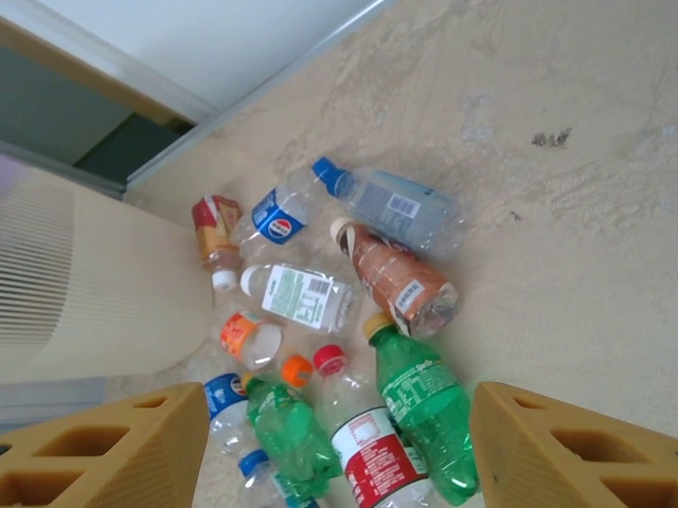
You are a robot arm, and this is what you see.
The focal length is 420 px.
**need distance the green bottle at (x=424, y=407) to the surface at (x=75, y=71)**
Somewhere around 770 millimetres.

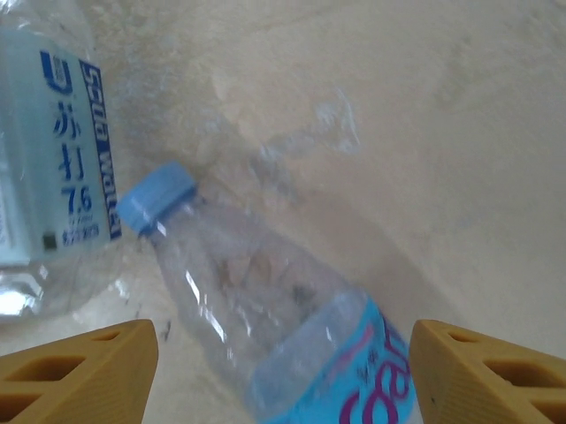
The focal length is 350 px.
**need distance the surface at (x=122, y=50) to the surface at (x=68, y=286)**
Somewhere around 107 millimetres.

